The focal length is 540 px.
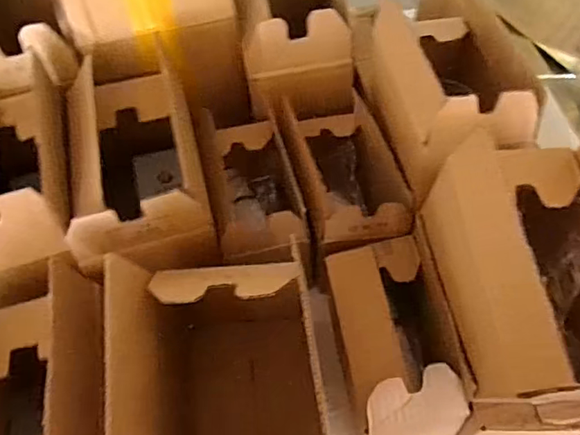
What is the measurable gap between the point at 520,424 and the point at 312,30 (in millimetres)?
446

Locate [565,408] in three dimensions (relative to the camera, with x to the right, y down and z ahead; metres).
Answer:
(0.225, 0.156, 0.431)

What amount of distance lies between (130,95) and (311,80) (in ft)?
0.669

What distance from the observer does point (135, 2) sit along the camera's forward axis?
614mm

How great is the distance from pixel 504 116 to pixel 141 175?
471mm

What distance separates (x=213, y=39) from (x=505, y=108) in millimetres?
362

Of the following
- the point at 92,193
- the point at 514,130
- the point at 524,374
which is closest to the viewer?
the point at 524,374

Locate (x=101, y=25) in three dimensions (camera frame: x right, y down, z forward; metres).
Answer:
(-0.211, -0.215, 0.612)

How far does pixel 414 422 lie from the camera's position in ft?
1.472

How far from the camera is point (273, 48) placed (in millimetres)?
601

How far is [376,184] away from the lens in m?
0.624

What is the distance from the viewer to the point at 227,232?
21.26 inches

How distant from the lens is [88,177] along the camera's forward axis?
516 mm

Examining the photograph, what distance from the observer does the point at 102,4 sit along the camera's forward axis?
1.979 ft

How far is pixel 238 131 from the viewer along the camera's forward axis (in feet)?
2.081

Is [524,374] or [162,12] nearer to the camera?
[524,374]

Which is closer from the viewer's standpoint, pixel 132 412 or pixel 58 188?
pixel 132 412

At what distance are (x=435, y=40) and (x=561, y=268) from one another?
25.6cm

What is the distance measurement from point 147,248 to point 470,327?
290 mm

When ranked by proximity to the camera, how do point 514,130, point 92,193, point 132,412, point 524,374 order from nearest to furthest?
point 524,374 < point 132,412 < point 514,130 < point 92,193

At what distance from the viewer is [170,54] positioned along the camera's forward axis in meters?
0.611

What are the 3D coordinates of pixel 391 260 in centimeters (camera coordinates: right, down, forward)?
(10.2, 4.3, 53.6)

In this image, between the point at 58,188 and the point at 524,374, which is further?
the point at 58,188
